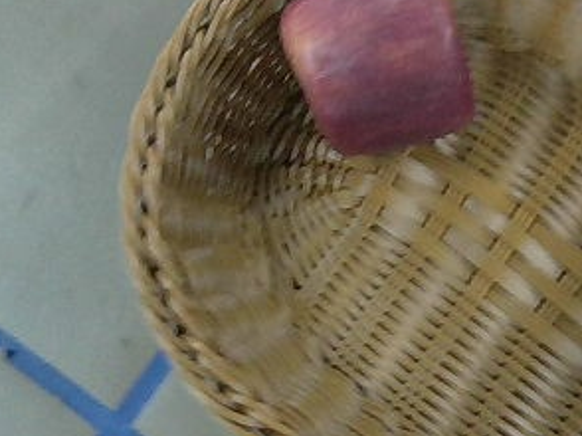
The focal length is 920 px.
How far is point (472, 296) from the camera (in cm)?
39.8
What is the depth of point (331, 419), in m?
0.362
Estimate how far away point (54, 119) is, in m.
0.422
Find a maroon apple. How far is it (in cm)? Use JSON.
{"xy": [371, 42], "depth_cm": 33.8}
